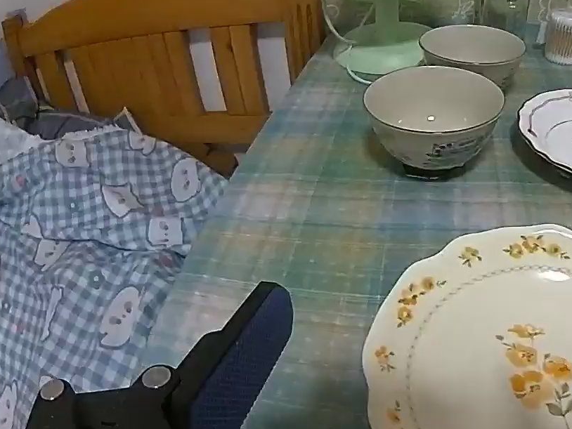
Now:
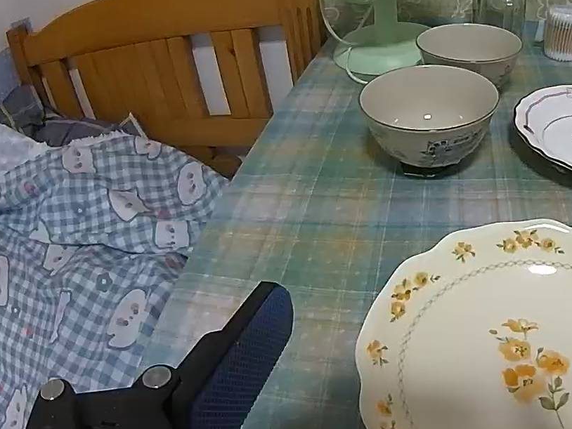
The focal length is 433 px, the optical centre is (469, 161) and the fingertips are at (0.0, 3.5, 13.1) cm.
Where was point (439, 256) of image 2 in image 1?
[446, 260]
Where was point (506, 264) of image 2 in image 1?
[512, 269]
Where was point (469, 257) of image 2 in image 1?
[476, 261]
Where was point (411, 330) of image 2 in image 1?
[418, 335]
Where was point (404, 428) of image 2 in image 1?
out of view
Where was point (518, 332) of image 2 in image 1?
[525, 338]
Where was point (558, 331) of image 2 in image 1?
[564, 337]
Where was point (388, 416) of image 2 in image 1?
[396, 423]
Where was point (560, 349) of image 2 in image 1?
[566, 355]
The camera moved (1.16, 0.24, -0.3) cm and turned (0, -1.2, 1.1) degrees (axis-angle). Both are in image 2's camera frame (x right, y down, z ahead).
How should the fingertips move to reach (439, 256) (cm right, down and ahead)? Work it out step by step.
In image 1: (446, 260)
Lens distortion: small
Corrected for the turn = (446, 260) rotated by (0, 1.2, -1.1) degrees = (457, 260)
Parallax in x = 457 - 439 = 18 px
Pixels from centre = 457 - 469 = -12 px
Depth = (focal length * move right - pixels from centre * move ahead) / parallax = (433 * 1.16 - (-12) * (-0.3)) / 18 = (502.28 - 3.6) / 18 = 498.68 / 18 = 27.7 cm
Right of the camera = (x - centre x) * depth / focal length = (439 - 469) * 27.7 / 433 = -1.9 cm
Down from the camera = (y - centre y) * depth / focal length = (256 - 161) * 27.7 / 433 = 6.1 cm
From the fingertips = (right, down, depth) - fingertips = (-1.9, 6.1, 27.7) - (0.0, 3.5, 13.1) = (-1.9, 2.6, 14.6) cm
Would the fingertips close on that exact spot? no
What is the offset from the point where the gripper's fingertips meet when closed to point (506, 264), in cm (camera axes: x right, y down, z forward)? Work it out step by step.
In image 1: (512, 269)
Lens distortion: small
Corrected for the turn = (512, 269) rotated by (0, 1.2, -1.1) degrees = (523, 268)
Parallax in x = 523 - 506 = 17 px
Pixels from centre = 523 - 469 = 54 px
Depth = (focal length * move right - pixels from centre * move ahead) / parallax = (433 * 1.16 - 54 * (-0.3)) / 17 = (502.28 - (-16.2)) / 17 = 518.48 / 17 = 30.5 cm
Right of the camera: about 2.7 cm
Down from the camera: about 7.4 cm
From the fingertips = (right, down, depth) - fingertips = (2.7, 7.4, 30.5) - (0.0, 3.5, 13.1) = (2.7, 3.9, 17.4) cm
Would the fingertips close on that exact spot? no
